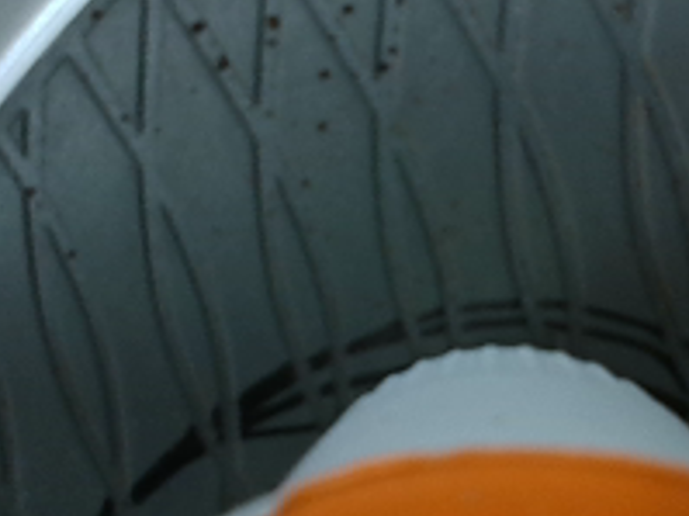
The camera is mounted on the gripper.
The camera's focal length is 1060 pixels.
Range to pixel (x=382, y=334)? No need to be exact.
9cm
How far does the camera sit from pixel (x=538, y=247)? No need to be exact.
8cm
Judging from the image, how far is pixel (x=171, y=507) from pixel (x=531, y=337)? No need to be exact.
3cm
